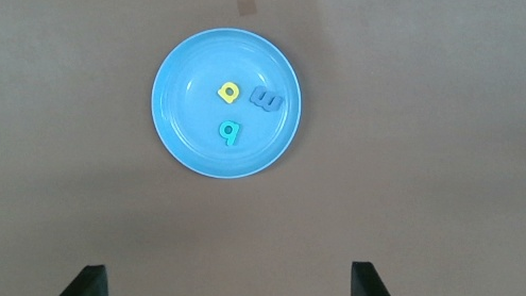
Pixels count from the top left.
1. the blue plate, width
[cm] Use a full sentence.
The width of the blue plate is 19.7 cm.
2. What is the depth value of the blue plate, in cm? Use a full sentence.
The blue plate has a depth from the camera of 56.5 cm.
